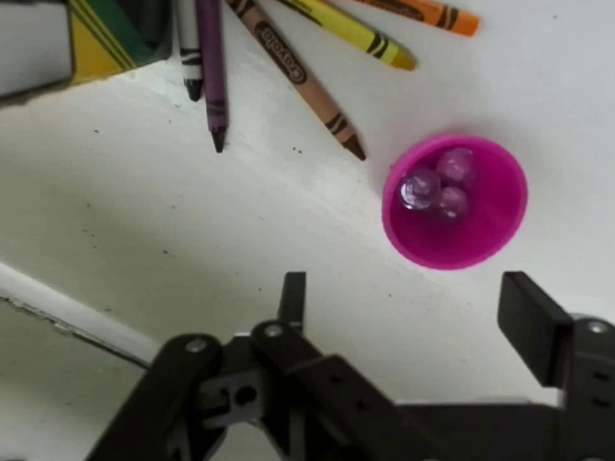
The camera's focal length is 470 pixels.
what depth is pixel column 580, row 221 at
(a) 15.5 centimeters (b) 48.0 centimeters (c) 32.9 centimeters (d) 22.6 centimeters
(d)
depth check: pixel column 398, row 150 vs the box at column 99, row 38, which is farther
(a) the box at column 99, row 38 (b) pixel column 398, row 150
(b)
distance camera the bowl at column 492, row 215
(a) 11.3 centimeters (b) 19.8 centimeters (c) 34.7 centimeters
(b)
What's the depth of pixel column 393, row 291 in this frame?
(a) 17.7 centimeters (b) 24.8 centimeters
(b)
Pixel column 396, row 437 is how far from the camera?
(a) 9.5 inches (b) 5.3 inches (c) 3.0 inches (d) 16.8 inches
(c)
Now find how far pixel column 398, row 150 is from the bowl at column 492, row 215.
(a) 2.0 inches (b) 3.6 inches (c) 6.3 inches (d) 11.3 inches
(a)
